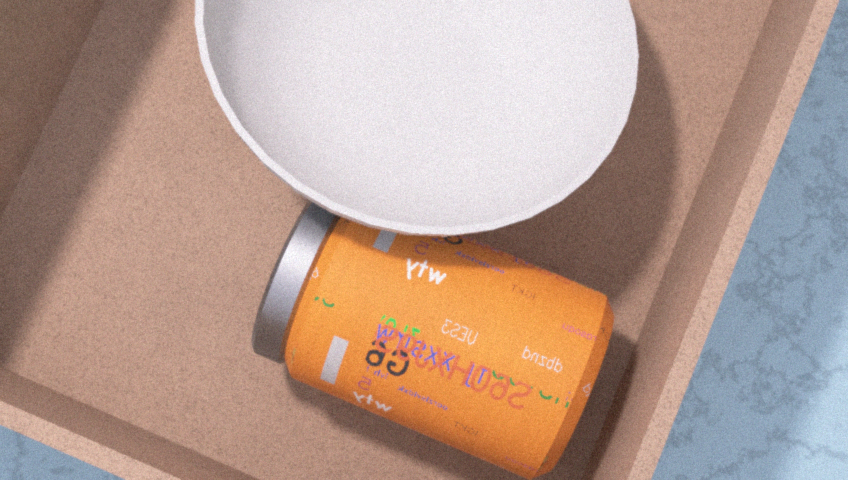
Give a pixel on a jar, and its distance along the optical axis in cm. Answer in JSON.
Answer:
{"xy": [436, 336], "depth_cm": 48.7}

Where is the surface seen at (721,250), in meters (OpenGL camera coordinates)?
(0.106, -0.004, -0.456)

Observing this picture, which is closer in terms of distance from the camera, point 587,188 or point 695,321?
point 695,321

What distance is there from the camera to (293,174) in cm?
49.6

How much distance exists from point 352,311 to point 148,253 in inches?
5.14

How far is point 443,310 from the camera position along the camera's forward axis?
1.604 feet

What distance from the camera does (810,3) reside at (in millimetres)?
480

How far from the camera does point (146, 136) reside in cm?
58.2

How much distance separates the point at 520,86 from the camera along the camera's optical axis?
0.56 meters

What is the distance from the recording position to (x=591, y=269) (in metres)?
0.57

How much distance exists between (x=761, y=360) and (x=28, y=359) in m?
0.33

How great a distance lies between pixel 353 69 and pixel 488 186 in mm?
79

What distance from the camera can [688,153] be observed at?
58.0 centimetres

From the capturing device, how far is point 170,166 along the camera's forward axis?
580mm

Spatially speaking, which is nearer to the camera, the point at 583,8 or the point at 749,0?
the point at 583,8

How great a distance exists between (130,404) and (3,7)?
181 mm

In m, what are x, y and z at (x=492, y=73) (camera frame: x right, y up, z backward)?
(0.030, 0.073, -0.560)

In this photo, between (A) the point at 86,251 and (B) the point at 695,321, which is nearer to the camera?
(B) the point at 695,321
